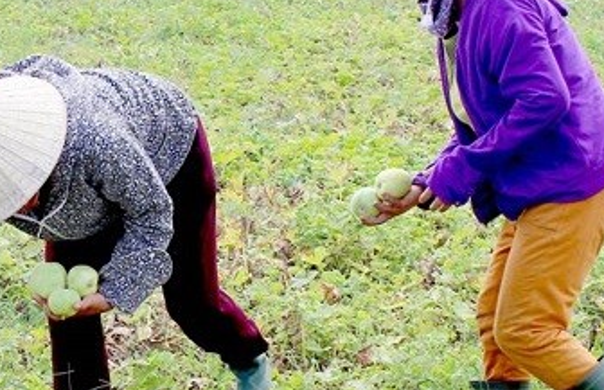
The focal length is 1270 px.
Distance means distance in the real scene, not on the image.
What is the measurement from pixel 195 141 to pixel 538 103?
879 mm

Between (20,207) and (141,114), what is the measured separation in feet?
1.84

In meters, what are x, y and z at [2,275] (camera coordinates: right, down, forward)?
(-1.09, 0.30, 4.59)

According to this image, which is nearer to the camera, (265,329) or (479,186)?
(479,186)

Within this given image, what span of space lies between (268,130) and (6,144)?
14.3 ft

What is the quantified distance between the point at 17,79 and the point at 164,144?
49cm

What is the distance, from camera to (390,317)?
173 inches

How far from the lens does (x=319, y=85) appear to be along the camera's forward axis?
7.96 metres

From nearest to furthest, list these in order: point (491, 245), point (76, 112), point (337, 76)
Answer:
1. point (76, 112)
2. point (491, 245)
3. point (337, 76)

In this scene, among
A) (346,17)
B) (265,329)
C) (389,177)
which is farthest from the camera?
(346,17)

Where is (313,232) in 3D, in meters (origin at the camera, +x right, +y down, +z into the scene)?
(0.05, 0.15, 5.06)

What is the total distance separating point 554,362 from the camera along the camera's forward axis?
311cm

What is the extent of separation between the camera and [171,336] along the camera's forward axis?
4.21 metres

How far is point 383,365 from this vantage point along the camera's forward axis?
3.96 m

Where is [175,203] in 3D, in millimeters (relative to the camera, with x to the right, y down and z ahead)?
(-325, 23, 3243)

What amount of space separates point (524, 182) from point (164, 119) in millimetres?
874

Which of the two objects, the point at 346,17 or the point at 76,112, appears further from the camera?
the point at 346,17

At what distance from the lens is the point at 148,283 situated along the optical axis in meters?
2.87

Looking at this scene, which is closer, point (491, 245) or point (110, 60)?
point (491, 245)

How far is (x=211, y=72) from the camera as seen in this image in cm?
819

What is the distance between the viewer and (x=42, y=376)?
3.74m

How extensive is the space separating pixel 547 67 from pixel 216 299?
1.09 metres

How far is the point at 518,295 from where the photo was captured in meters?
3.08
